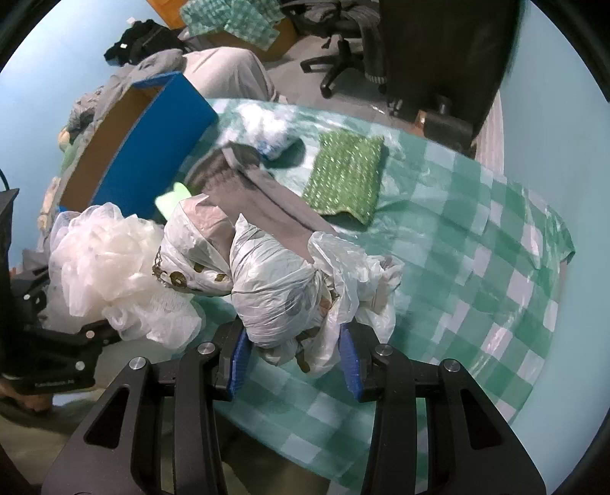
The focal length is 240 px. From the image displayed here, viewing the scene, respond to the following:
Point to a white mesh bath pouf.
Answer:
[111,259]

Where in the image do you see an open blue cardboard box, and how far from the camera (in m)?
(153, 141), 0.261 m

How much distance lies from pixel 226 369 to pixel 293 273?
4.3 centimetres

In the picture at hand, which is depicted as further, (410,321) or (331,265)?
(410,321)

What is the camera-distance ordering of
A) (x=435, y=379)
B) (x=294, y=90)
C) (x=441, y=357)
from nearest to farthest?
(x=435, y=379)
(x=441, y=357)
(x=294, y=90)

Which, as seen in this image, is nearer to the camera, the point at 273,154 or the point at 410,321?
the point at 410,321

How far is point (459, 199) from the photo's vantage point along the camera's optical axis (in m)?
0.19

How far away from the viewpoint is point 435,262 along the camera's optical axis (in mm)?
191

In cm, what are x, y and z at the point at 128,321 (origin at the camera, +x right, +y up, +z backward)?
(-10.6, -4.8, -11.7)

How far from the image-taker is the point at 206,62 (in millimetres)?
879

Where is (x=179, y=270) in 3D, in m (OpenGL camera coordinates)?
(-0.046, -0.010, -0.087)

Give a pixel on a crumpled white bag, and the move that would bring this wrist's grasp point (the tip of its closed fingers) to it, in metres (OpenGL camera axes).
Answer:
(267, 129), offset (-0.032, 0.166, -0.109)

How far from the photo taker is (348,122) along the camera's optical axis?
253 millimetres

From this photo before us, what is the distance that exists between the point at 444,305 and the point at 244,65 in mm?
1300

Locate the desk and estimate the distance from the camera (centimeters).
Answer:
[477,243], 18.0 centimeters

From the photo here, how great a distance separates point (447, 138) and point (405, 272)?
906 mm

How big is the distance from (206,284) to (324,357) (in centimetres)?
6.3

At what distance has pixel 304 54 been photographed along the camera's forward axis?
1330mm

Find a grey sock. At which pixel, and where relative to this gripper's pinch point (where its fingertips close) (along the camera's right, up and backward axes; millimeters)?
[263, 198], offset (-30, 81, -86)

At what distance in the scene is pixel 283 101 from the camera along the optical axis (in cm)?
121.8

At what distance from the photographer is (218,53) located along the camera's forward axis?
87.8cm

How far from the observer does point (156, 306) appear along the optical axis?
134 millimetres
